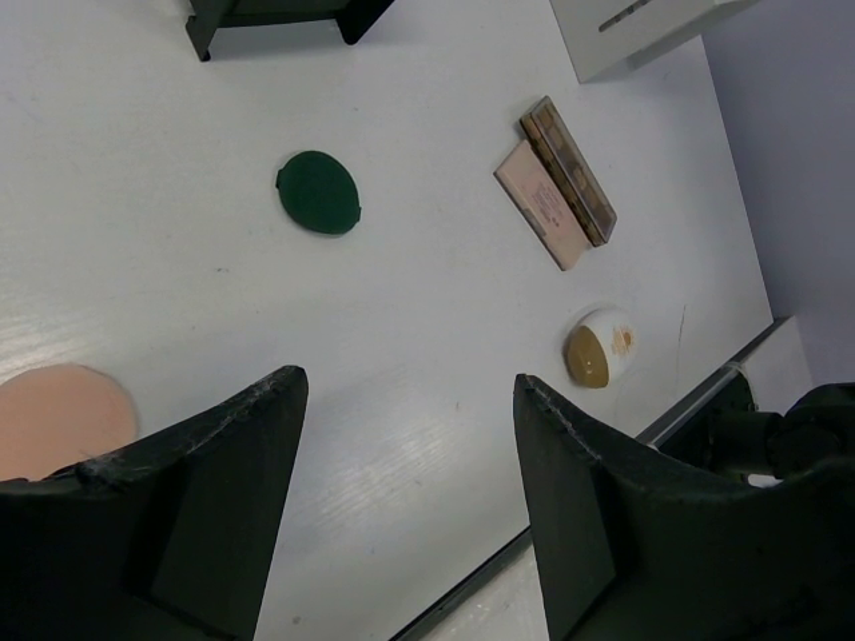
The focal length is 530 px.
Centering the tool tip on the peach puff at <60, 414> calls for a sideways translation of 15.7 cm left.
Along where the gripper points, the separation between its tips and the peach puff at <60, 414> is 3.2 cm.
